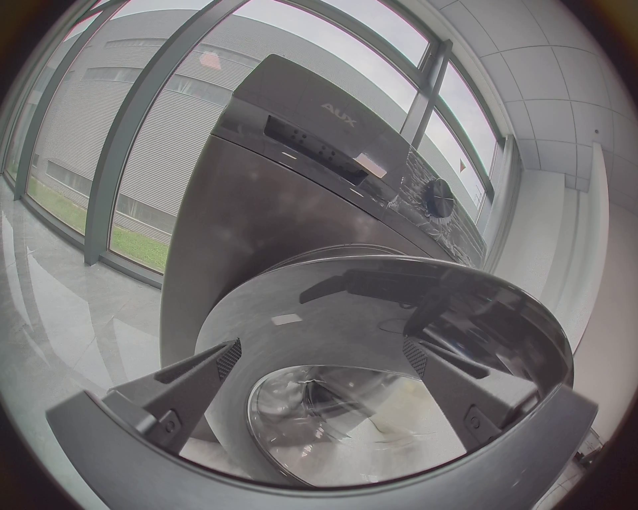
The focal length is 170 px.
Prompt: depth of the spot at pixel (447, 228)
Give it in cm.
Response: About 24.2 cm.

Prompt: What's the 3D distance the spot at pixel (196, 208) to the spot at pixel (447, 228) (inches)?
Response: About 13.7 in.

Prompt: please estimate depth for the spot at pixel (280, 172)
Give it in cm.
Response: About 15.9 cm.

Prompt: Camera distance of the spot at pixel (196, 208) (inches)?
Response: About 5.8 in.

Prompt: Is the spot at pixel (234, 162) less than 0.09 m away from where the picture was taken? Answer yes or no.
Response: No.

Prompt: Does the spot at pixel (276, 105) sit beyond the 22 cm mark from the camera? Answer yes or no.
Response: No.

